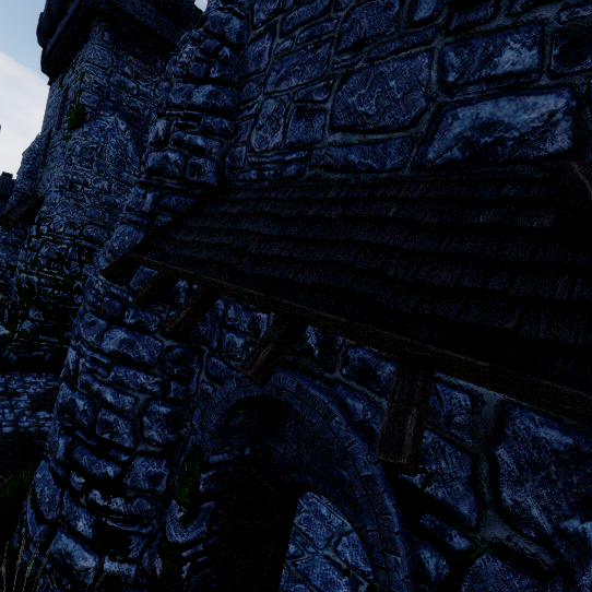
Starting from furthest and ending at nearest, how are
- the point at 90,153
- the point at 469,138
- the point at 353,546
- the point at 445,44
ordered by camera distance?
the point at 90,153
the point at 353,546
the point at 445,44
the point at 469,138

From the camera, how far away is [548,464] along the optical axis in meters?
2.18

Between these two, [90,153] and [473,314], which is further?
[90,153]

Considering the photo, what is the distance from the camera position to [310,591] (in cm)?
644

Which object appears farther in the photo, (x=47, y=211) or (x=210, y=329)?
(x=47, y=211)

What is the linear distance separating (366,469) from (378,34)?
433cm

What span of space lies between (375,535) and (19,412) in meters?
11.5

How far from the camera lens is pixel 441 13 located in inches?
122

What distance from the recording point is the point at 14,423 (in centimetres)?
989

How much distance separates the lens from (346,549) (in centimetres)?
759

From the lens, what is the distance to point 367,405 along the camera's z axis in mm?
3192

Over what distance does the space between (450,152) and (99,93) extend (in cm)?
1658

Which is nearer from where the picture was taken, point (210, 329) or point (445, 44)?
point (445, 44)

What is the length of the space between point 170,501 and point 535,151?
231 inches

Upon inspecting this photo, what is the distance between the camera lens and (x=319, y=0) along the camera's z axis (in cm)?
436

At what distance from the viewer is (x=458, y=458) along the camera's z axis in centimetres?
258

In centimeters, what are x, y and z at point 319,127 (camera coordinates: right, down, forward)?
(29, -201, 409)

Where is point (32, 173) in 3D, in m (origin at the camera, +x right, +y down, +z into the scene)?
(-14.56, -6.86, 20.09)

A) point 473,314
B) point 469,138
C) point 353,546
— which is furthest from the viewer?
point 353,546

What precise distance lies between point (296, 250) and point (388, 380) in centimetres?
141

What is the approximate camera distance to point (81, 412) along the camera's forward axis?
5.71 metres

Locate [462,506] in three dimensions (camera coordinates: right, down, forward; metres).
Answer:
(1.22, 1.53, 2.52)

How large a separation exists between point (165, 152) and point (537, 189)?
5.41 meters
